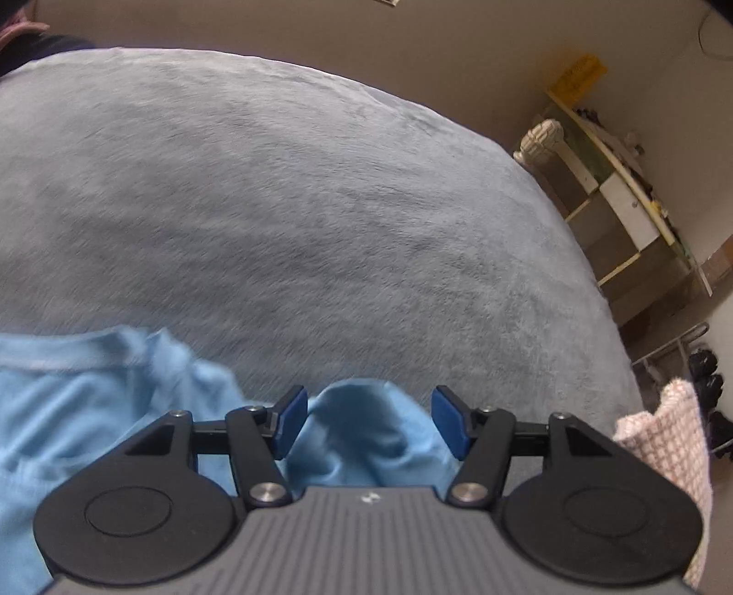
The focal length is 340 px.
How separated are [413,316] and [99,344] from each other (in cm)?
23.4

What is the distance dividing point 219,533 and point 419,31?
1352 millimetres

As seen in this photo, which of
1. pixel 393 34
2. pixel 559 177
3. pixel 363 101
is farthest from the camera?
pixel 559 177

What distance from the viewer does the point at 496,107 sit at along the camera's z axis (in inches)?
45.73

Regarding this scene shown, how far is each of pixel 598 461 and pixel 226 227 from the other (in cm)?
26.5

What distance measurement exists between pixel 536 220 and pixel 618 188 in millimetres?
664

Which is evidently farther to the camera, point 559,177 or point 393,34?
point 559,177

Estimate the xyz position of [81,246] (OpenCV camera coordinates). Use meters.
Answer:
(-0.206, -0.049, 0.177)

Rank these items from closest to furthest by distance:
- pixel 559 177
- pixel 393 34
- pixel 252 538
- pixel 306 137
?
pixel 252 538 < pixel 306 137 < pixel 393 34 < pixel 559 177

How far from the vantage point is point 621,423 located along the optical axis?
0.326 metres

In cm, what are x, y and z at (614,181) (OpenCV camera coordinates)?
(80.5, -43.8, 85.6)

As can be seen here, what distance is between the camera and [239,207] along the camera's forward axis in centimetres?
25.8

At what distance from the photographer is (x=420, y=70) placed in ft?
3.369

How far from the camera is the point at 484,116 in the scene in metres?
1.200

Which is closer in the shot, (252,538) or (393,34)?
(252,538)

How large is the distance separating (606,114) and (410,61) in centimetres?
91.3

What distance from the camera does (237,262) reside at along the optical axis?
9.21 inches

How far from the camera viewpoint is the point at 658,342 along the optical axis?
3.160ft

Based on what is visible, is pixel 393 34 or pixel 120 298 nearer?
pixel 120 298

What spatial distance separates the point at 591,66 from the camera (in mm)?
881

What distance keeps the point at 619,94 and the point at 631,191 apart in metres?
0.663

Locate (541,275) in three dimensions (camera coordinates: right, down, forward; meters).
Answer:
(0.235, -0.054, 0.428)

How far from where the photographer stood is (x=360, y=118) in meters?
0.424
